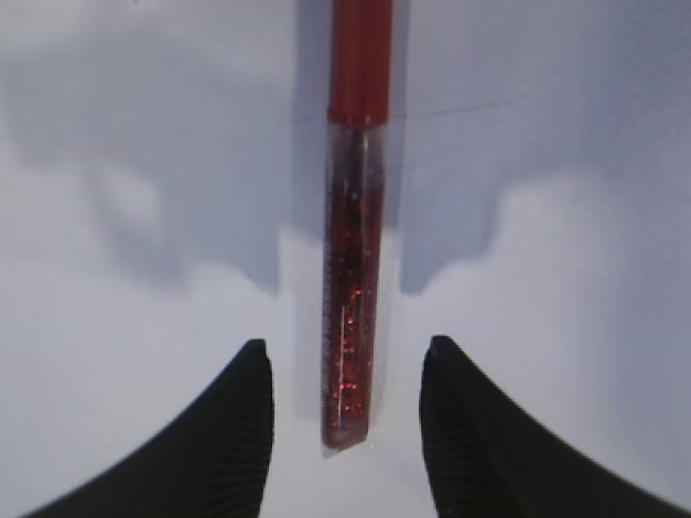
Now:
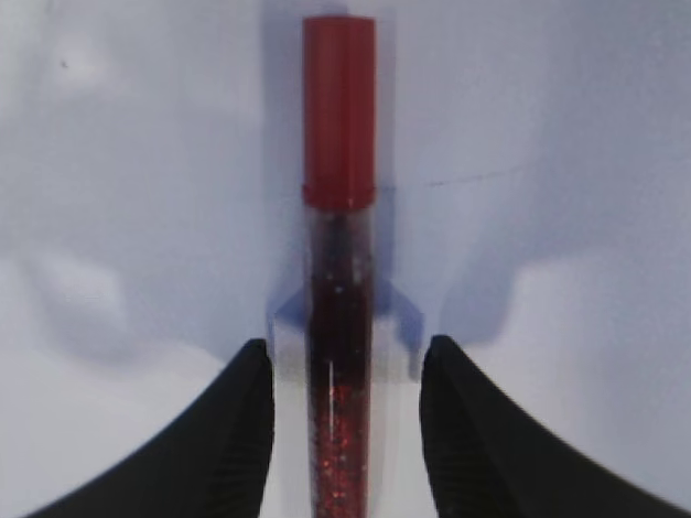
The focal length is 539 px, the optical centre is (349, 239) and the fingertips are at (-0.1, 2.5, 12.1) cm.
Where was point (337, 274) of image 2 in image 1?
[354, 183]
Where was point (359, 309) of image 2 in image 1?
[371, 215]
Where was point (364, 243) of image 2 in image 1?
[377, 157]
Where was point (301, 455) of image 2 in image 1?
[315, 342]
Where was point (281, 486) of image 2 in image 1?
[294, 383]
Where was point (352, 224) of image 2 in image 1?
[368, 139]
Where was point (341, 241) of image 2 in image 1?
[358, 155]
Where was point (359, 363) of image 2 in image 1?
[368, 261]
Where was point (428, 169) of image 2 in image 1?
[434, 97]
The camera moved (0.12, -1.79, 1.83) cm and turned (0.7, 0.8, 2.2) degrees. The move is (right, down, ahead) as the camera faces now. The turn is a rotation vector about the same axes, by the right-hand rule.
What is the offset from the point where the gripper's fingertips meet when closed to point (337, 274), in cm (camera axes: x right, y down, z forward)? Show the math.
Match in image 1: (354, 183)
Lens distortion: small
With the camera's turn undone = (354, 183) rotated by (-0.7, -0.8, -2.2) degrees = (344, 190)
Shift in y = 190 − 274 = -84 px
Pixels from centre = 190 − 239 = -49 px
Depth = (focal length × move down − pixels from centre × move ahead) ÷ shift = (539 × (-1.79) − (-49) × 1.83) ÷ (-84) = (-964.81 − (-89.67)) ÷ (-84) = -875.14 ÷ (-84) = 10.4 cm
Right of the camera = (x − centre x) × depth ÷ focal length = (337 − 349) × 10.4 ÷ 539 = -0.2 cm
Down from the camera = (y − centre y) × depth ÷ focal length = (274 − 239) × 10.4 ÷ 539 = 0.7 cm
From the fingertips = (right, down, depth) − fingertips = (-0.2, 0.7, 10.4) − (-0.1, 2.5, 12.1) = (-0.1, -1.8, -1.7) cm
Is that point where the fingertips would close? no
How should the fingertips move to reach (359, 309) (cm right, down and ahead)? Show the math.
Match in image 1: (371, 215)
Lens distortion: small
With the camera's turn undone = (371, 215) rotated by (-0.7, -0.8, -2.2) degrees = (363, 221)
Shift in y = 221 − 309 = -88 px
Pixels from centre = 221 − 239 = -18 px
Depth = (focal length × move down − pixels from centre × move ahead) ÷ shift = (539 × (-1.79) − (-18) × 1.83) ÷ (-88) = (-964.81 − (-32.94)) ÷ (-88) = -931.87 ÷ (-88) = 10.6 cm
Right of the camera = (x − centre x) × depth ÷ focal length = (359 − 349) × 10.6 ÷ 539 = 0.2 cm
Down from the camera = (y − centre y) × depth ÷ focal length = (309 − 239) × 10.6 ÷ 539 = 1.4 cm
From the fingertips = (right, down, depth) − fingertips = (0.2, 1.4, 10.6) − (-0.1, 2.5, 12.1) = (0.3, -1.1, -1.5) cm
Is that point where the fingertips would close? maybe
